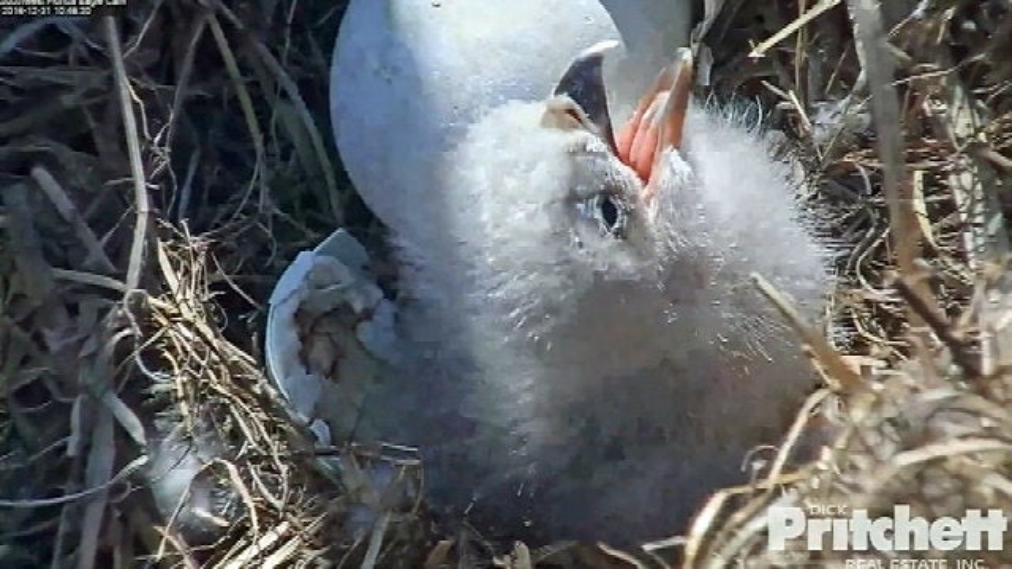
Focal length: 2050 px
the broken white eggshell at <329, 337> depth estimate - 0.474 m
